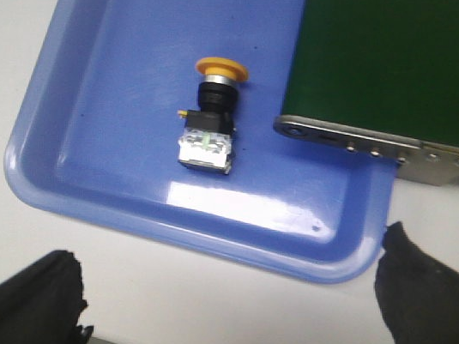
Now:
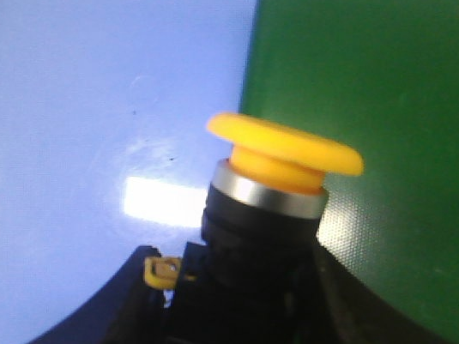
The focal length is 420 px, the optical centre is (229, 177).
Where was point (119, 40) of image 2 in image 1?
out of view
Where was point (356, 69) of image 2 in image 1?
out of view
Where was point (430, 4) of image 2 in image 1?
out of view
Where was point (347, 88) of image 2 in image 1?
out of view
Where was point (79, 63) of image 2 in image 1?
out of view
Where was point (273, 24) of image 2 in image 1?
out of view
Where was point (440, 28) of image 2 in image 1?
out of view
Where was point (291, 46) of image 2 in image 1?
out of view
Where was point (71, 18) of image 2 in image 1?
out of view
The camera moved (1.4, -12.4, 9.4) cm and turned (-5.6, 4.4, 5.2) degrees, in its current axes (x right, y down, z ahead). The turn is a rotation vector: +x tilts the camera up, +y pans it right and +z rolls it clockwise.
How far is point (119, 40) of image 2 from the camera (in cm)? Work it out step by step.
Same point in image 1: out of view, so can't triangulate
Depth by eye: about 23.2 cm
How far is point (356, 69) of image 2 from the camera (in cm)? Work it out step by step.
Same point in image 1: out of view, so can't triangulate
Depth by eye: about 15.7 cm
